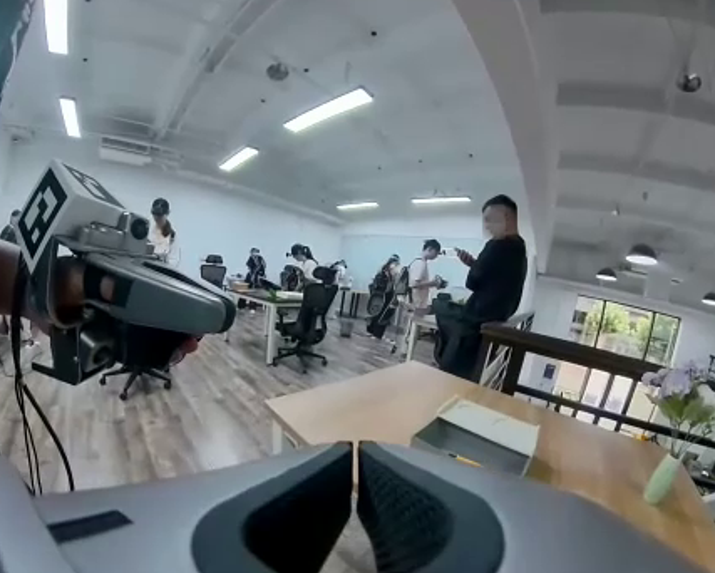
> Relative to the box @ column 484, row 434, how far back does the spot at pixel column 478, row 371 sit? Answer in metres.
0.56
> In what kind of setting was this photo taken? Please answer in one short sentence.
The photo was taken in an open, office-like room with desks, chairs and several people.
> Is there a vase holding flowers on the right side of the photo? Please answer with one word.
Yes
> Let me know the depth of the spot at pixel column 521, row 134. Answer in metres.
1.29
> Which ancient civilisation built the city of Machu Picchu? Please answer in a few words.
The Inca civilisation
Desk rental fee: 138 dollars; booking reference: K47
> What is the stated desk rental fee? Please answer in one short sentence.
The desk rental fee is 138 dollars.
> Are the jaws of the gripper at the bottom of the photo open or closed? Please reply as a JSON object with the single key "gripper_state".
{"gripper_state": "closed"}
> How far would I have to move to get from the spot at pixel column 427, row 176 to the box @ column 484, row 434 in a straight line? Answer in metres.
5.82
